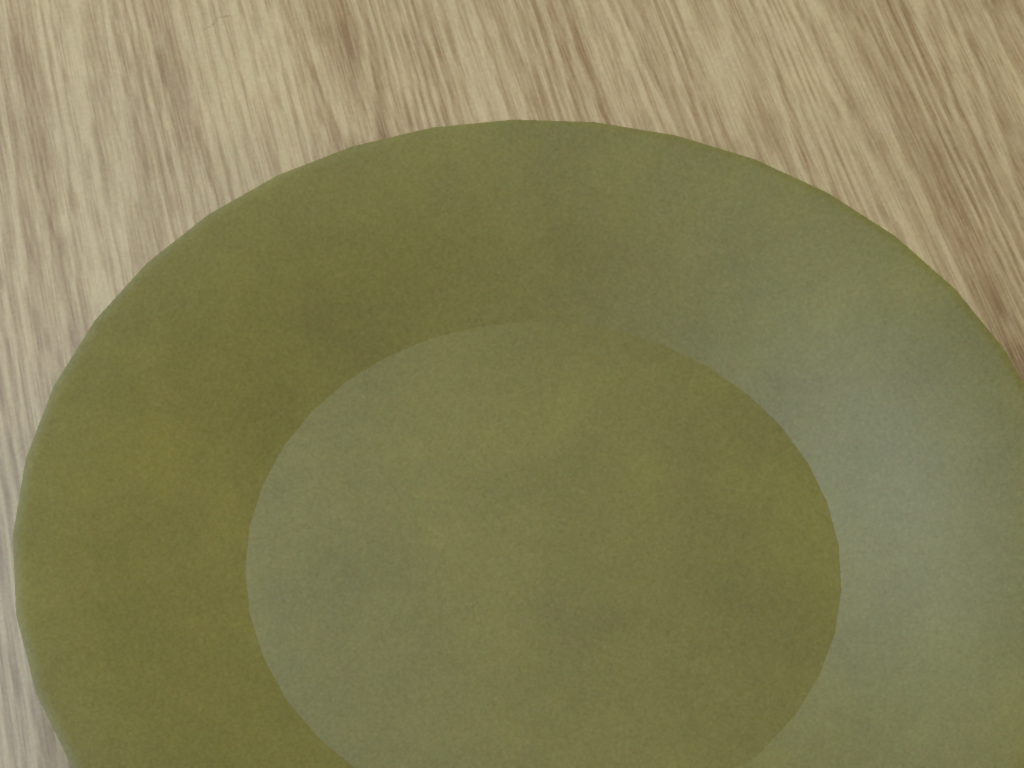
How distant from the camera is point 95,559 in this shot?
2.051 feet

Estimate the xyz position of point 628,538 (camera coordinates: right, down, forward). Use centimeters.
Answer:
(3.0, 4.0, 64.8)

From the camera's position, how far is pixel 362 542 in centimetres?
64.5

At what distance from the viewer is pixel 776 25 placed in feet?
2.50

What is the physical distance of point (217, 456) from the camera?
0.66 metres

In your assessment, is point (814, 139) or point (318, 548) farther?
point (814, 139)

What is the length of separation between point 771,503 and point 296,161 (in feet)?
0.58

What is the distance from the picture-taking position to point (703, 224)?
69.4cm

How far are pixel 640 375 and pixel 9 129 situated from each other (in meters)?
0.20

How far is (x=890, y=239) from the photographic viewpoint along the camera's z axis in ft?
2.24

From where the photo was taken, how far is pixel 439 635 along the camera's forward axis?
2.066 feet

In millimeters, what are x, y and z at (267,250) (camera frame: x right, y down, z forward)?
(-66, -36, 683)

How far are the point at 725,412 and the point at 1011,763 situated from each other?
13.1 centimetres

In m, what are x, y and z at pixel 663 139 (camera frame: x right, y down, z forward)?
(0.042, -0.068, 0.702)

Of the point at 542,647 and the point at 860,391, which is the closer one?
the point at 542,647

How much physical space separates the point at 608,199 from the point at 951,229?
100 mm

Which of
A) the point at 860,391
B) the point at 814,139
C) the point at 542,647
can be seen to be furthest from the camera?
the point at 814,139

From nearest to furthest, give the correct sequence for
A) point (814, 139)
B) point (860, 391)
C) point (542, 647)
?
point (542, 647)
point (860, 391)
point (814, 139)

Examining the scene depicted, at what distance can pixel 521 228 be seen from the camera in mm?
697

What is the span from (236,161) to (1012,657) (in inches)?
10.46

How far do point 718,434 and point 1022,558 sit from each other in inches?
3.47

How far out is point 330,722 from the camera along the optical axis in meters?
0.61
